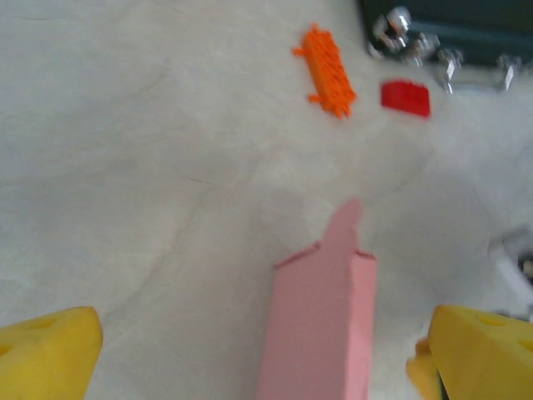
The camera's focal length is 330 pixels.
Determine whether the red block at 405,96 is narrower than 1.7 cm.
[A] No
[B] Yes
A

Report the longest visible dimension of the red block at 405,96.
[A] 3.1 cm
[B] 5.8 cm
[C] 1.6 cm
B

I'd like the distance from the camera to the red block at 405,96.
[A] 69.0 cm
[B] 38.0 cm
B

